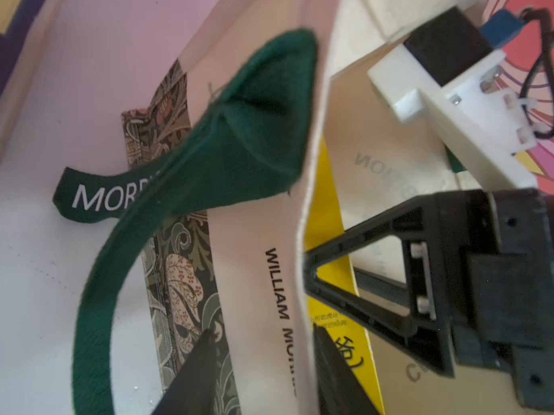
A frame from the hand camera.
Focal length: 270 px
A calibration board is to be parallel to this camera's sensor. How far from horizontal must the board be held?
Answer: 41°
